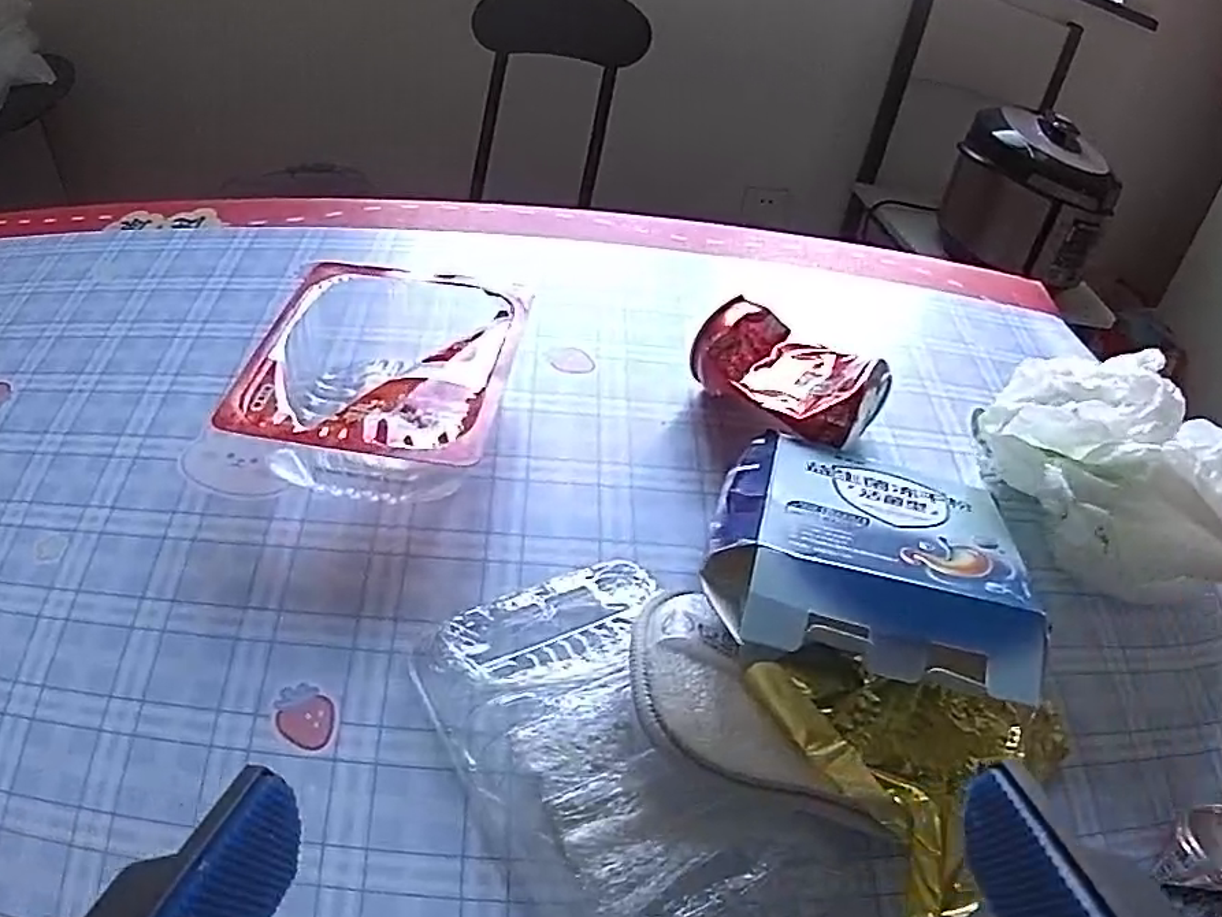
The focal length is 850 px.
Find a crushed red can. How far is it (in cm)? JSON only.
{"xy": [813, 390], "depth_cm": 43.6}
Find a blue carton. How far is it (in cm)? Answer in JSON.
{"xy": [890, 570], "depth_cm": 29.7}
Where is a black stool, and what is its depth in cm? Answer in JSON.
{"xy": [569, 19], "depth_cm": 97.4}
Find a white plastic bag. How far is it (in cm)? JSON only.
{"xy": [1155, 501], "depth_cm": 31.7}
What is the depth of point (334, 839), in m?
0.280
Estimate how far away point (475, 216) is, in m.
0.567
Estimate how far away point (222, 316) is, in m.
0.460
